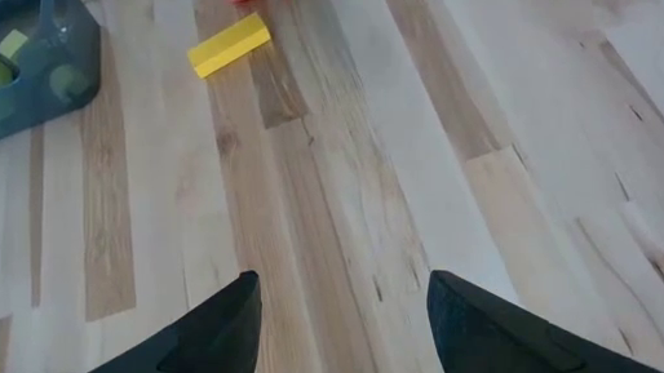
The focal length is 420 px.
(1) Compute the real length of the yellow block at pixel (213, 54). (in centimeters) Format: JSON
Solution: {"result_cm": 7.3}
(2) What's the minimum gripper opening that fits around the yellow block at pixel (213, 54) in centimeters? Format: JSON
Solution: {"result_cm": 2.9}
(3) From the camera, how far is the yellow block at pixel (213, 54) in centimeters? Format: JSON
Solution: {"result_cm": 37.7}
